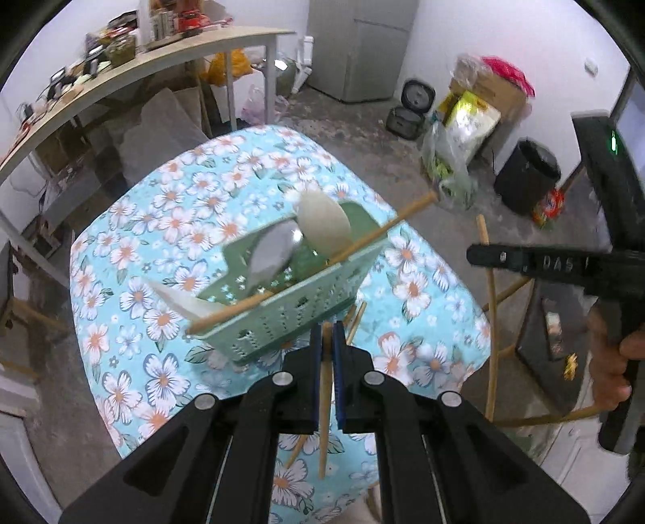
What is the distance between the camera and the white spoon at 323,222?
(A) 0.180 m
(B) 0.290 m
A
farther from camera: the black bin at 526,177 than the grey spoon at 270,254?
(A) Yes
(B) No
A
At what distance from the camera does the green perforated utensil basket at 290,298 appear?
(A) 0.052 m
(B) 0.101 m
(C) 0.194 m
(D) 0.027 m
C
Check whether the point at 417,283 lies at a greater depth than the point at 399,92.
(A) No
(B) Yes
A
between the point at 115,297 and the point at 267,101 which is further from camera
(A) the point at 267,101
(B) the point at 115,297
A
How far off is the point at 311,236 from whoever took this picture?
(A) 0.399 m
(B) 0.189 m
B
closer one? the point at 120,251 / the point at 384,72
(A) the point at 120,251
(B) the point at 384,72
A
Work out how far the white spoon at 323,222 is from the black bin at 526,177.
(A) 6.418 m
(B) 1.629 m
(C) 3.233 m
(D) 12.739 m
B
